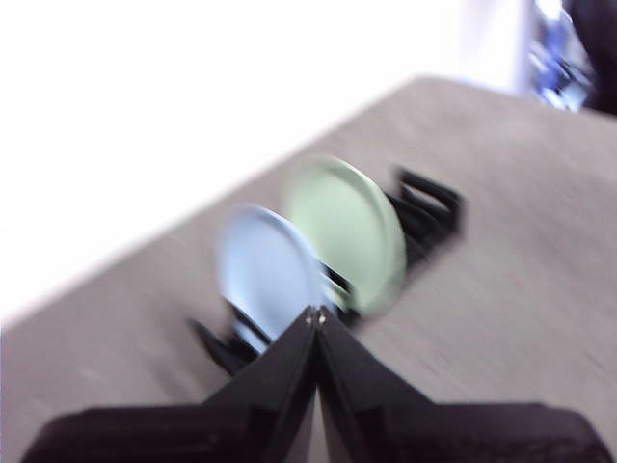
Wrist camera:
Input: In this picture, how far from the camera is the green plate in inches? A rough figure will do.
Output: 23 inches
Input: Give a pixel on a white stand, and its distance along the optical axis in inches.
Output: Not in view
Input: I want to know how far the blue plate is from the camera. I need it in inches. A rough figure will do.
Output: 22 inches
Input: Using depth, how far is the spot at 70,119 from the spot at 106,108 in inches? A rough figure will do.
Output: 2 inches
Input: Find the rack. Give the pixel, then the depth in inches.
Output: 430,213, 26 inches
